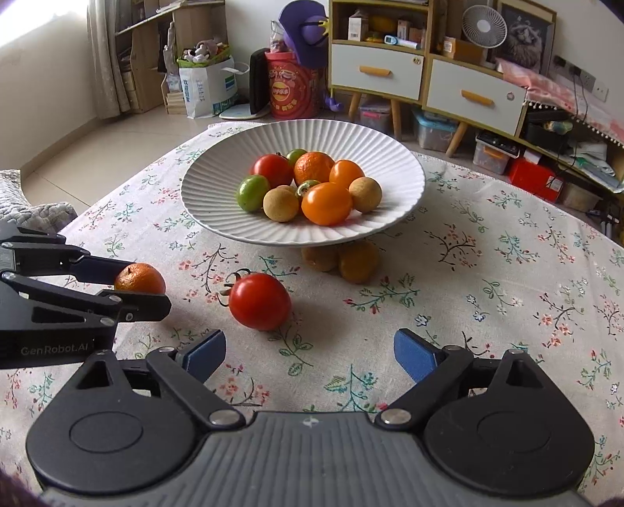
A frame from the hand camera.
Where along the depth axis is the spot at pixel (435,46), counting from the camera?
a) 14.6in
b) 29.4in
b) 29.4in
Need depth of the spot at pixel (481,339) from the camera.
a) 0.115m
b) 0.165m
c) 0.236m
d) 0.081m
b) 0.165m
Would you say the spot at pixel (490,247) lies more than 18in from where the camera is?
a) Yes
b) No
b) No
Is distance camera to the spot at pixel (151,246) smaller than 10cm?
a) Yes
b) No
b) No
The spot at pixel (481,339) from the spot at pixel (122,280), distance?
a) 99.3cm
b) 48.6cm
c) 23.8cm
c) 23.8cm
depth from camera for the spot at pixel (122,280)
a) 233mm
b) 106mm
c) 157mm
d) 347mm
c) 157mm
